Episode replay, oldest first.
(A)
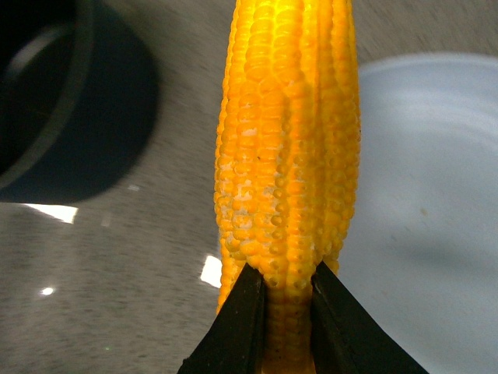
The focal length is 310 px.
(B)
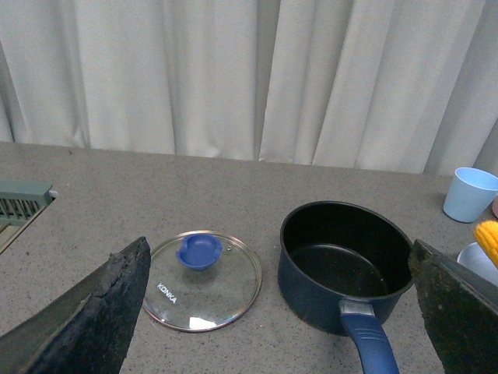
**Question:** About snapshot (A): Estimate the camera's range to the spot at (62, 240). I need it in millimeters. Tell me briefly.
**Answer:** Roughly 252mm.

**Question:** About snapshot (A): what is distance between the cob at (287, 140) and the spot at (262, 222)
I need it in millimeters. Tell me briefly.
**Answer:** Approximately 23mm.

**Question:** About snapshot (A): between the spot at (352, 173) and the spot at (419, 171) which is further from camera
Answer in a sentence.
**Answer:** That's the spot at (419, 171).

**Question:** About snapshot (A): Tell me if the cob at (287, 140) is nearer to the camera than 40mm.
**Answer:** No

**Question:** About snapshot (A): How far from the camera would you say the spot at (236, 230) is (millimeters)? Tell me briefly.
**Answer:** Depth: 88mm.

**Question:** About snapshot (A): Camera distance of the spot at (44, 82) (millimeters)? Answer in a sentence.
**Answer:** Its depth is about 271mm.

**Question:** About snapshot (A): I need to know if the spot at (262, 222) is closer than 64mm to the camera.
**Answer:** No

